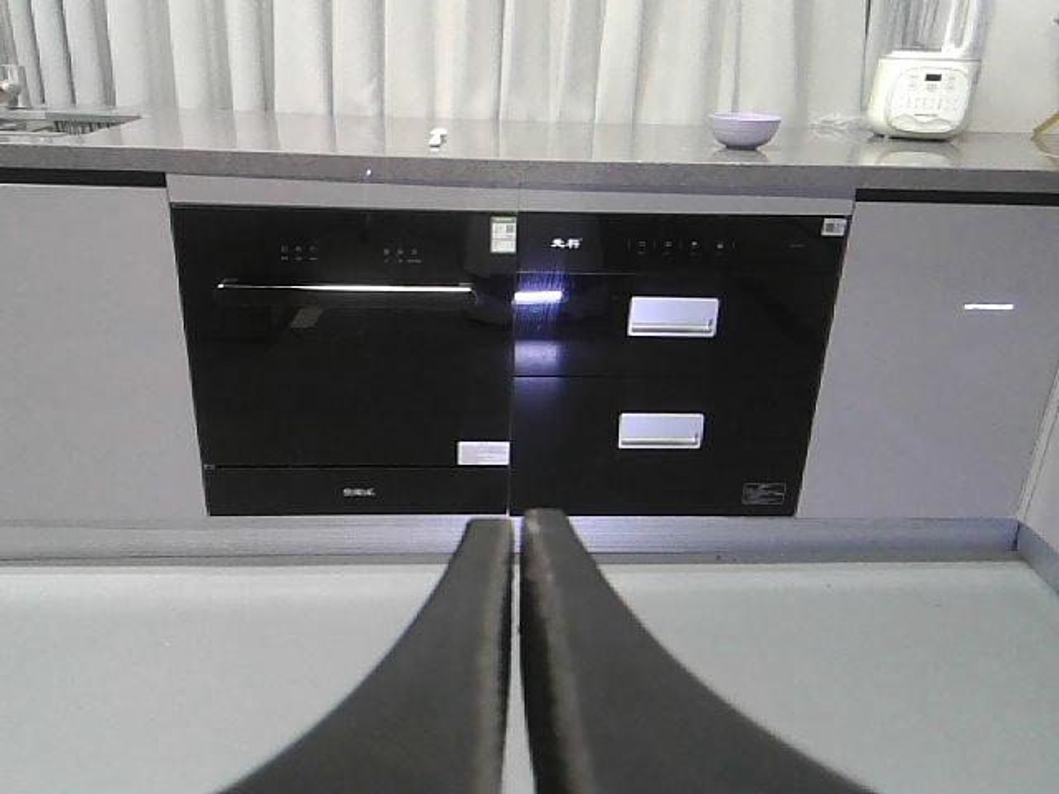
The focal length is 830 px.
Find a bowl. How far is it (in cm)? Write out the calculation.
Pixel: (747, 126)
Edge pixels: (712, 131), (776, 131)
Size in the image = 776 - 712 = 64 px
Real size ≈ 11.5 cm
Distance from the camera = focal length * real size / size in the image = 830 * 11.5 / 64 = 149.1 cm
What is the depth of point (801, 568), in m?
1.686
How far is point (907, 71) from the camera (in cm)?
169.9
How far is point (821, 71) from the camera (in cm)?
196.8
